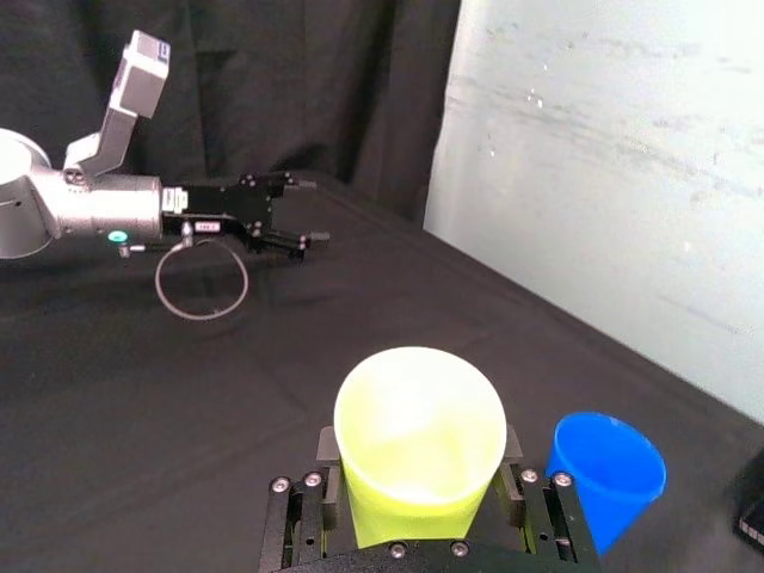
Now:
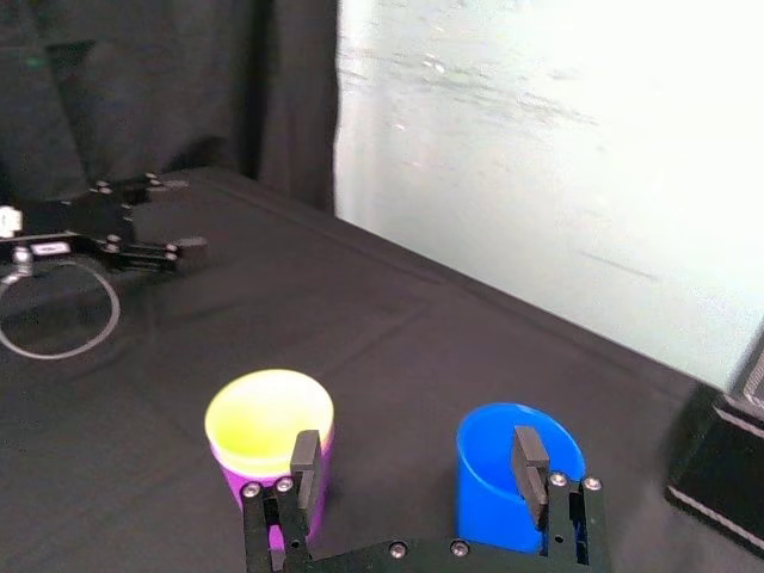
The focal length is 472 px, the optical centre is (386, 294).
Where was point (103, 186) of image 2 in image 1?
[250, 179]
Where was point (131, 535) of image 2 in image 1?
[254, 474]
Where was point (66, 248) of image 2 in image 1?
[217, 228]
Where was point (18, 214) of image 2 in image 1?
[185, 194]
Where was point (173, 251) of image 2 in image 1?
[304, 241]
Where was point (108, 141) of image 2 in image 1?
[229, 138]
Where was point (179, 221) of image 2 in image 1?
[286, 217]
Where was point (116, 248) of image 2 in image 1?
[259, 233]
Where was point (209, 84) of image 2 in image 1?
[324, 96]
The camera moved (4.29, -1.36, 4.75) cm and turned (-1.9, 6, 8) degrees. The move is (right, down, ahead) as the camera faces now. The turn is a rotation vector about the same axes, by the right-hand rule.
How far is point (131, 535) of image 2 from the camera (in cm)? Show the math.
In image 1: (254, 474)
Lens distortion: small
Corrected for the turn = (254, 474) rotated by (1.9, -6, -8) degrees = (227, 482)
Parallax in x = 227 - 131 = 96 px
Pixels from centre = 227 - 386 = -159 px
Depth = (focal length * move right - pixels from centre * move ahead) / parallax = (472 * 4.29 - (-159) * 4.75) / 96 = (2024.88 - (-755.25)) / 96 = 2780.13 / 96 = 29.0 cm
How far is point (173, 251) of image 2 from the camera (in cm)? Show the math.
In image 1: (304, 241)
Lens distortion: small
Corrected for the turn = (304, 241) rotated by (1.9, -6, -8) degrees = (244, 239)
Parallax in x = 244 - 173 = 71 px
Pixels from centre = 244 - 386 = -142 px
Depth = (focal length * move right - pixels from centre * move ahead) / parallax = (472 * 4.29 - (-142) * 4.75) / 71 = (2024.88 - (-674.5)) / 71 = 2699.38 / 71 = 38.0 cm
